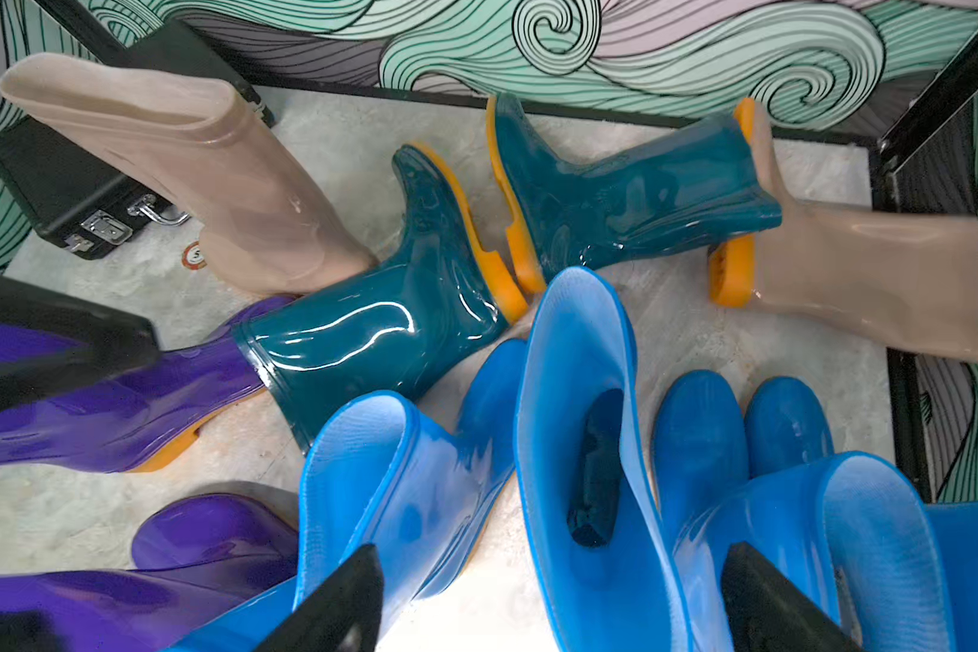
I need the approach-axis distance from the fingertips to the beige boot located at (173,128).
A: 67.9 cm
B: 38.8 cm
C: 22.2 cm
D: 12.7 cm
C: 22.2 cm
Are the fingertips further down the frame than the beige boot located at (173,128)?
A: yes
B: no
A: yes
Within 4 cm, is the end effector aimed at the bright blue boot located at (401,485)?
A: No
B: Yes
A: No
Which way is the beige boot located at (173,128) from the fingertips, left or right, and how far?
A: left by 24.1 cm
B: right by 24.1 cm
A: left by 24.1 cm
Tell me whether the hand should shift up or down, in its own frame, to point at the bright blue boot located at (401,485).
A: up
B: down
B: down
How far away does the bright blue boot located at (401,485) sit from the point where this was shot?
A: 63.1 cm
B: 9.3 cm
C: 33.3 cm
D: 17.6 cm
D: 17.6 cm
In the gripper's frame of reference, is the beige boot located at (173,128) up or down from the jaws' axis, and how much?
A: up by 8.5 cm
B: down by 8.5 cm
A: up by 8.5 cm
